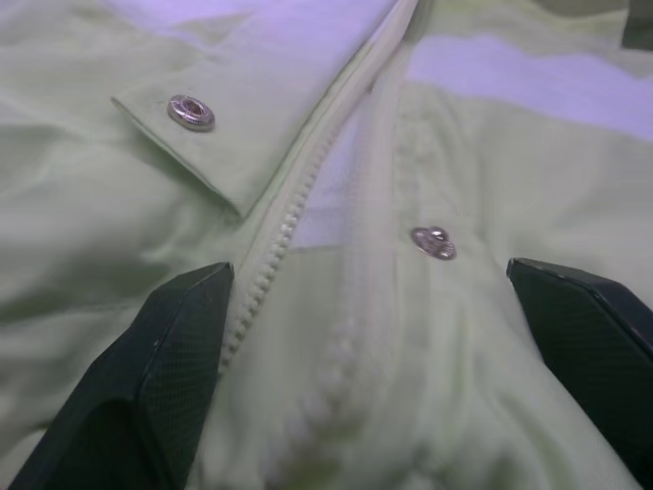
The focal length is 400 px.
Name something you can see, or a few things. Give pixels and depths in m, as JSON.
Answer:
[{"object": "snap", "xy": [435, 242], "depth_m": 0.098}]

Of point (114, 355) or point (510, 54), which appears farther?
point (510, 54)

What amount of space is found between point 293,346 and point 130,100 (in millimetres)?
77

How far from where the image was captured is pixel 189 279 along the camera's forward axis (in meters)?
0.083

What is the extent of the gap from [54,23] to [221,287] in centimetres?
12.7

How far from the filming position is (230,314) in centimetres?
9.3

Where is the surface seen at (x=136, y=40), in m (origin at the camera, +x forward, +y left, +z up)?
(0.142, 0.068, 0.074)

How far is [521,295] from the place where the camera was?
88 millimetres

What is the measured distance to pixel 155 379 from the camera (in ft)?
0.200

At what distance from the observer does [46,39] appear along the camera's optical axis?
13.3 centimetres

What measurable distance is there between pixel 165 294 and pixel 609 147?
14.5 centimetres

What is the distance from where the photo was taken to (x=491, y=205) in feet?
0.370

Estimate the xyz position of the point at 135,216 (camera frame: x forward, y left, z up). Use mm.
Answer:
(93, 45, 7)

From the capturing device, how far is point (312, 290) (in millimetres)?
93

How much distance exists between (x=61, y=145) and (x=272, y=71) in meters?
0.066

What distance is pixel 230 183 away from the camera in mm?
102

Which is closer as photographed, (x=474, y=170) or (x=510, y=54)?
(x=474, y=170)

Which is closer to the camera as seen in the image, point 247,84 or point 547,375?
point 547,375
